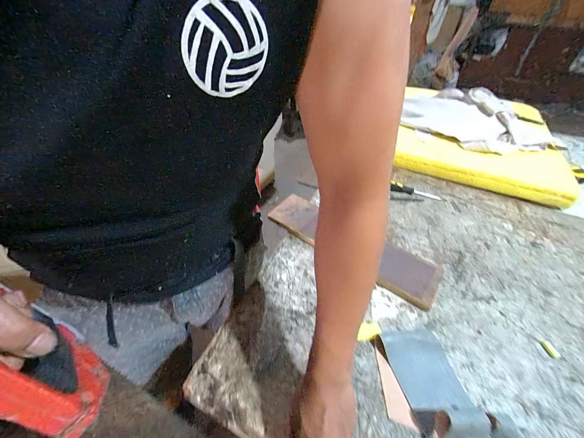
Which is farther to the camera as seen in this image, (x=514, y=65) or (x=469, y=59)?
(x=469, y=59)

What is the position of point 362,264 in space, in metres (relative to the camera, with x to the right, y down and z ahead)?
(0.076, 0.049, 0.269)

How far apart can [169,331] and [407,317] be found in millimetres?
455

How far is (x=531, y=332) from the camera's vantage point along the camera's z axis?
473 mm

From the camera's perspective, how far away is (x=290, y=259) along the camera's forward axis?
0.573 meters

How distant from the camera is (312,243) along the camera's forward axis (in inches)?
23.99

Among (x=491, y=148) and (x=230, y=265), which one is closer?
(x=230, y=265)

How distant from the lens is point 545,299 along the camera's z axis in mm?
527

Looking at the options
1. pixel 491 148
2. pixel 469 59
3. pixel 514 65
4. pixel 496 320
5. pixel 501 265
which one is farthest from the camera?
pixel 469 59

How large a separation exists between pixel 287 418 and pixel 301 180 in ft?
5.164

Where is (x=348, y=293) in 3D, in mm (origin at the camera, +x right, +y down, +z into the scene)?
(64, 84, 282)

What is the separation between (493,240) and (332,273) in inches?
23.44

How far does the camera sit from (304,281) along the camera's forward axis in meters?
0.535

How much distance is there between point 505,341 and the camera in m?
0.464

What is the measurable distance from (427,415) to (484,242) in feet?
1.502

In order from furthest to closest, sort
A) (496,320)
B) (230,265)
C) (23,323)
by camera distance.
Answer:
(496,320), (230,265), (23,323)

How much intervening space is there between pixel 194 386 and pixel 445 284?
0.526 meters

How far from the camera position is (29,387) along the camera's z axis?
168 millimetres

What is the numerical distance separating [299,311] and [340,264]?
9.61 inches

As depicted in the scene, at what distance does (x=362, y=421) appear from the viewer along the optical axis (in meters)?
0.371

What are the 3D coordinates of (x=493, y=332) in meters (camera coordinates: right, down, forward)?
(0.387, 0.218, 0.475)

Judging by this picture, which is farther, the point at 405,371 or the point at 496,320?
the point at 496,320

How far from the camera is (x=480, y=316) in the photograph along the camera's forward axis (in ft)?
1.631
